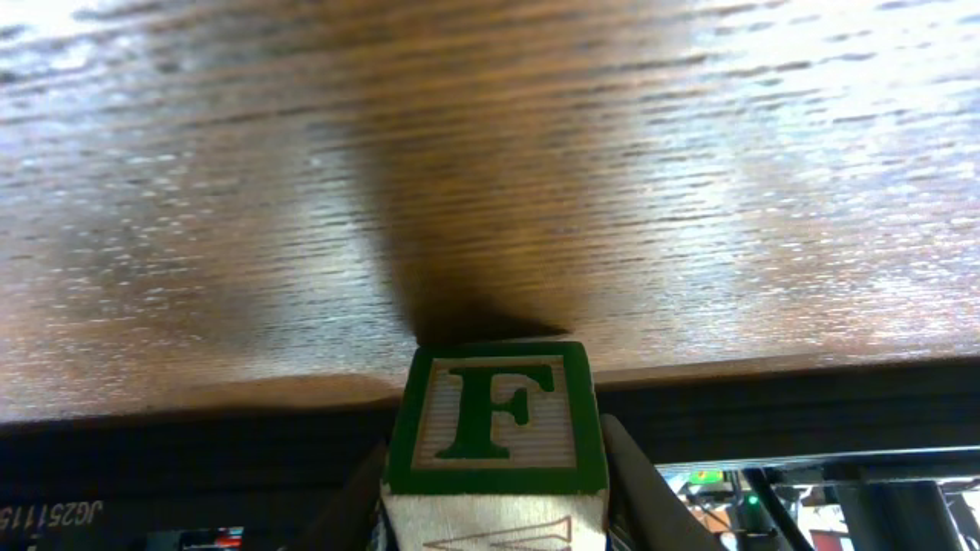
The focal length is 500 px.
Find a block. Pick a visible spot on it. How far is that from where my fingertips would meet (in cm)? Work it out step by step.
Where the fingertips would meet: pixel (485, 452), depth ≈ 9.5 cm
Block: pixel (495, 481), depth ≈ 6.6 cm
Ahead = object depth - fingertip depth = 6.6 - 9.5 = -2.9 cm
Right of the fingertips ≈ 0.2 cm
Down from the fingertips ≈ -0.6 cm
Straight-line distance = √(ahead² + right² + down²) = √((-2.9)² + 0.2² + (-0.6)²) = 3.0 cm
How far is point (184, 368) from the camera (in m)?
0.098
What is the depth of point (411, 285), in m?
0.067
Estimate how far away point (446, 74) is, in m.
0.034
